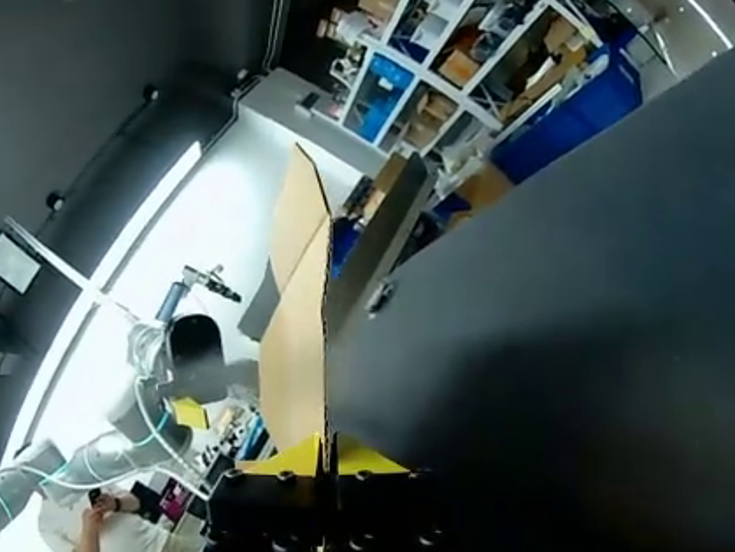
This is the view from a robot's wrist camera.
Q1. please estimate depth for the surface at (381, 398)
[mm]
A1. 464 millimetres

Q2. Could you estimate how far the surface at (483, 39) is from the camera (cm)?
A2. 204.6 centimetres

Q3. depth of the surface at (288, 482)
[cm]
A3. 7.7 centimetres

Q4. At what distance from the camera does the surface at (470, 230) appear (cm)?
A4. 55.4 centimetres

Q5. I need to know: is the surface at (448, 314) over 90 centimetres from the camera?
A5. no

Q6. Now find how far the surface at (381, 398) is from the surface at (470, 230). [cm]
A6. 28.5 centimetres

